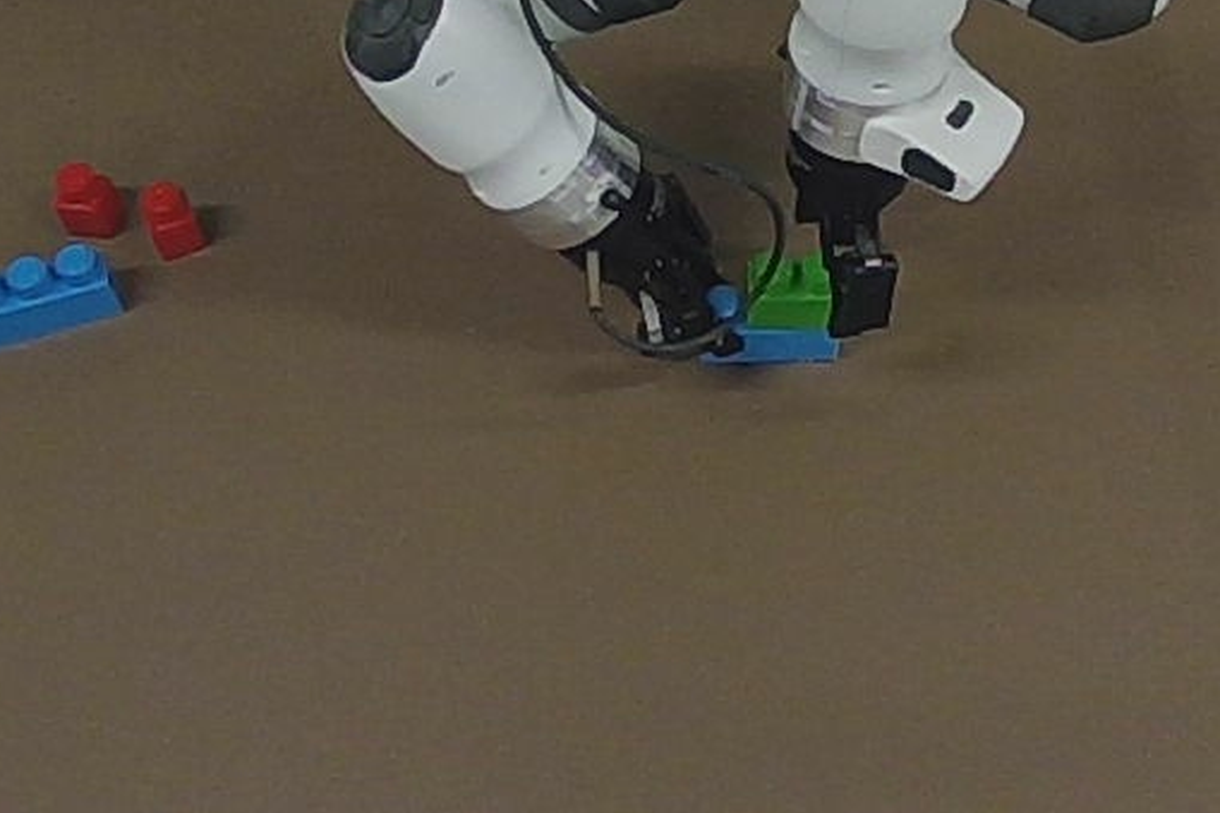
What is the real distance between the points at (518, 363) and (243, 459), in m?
0.189
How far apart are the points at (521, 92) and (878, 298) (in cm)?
24.6
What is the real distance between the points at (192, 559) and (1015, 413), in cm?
53.8
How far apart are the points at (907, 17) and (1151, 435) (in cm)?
40.8
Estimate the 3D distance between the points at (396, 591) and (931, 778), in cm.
33.8
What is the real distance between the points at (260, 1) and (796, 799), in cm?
74.1
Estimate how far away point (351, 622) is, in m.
0.896
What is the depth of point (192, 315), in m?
1.018
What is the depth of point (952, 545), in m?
0.931
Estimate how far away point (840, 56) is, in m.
0.752
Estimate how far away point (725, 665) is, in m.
0.884
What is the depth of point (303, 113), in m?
1.125
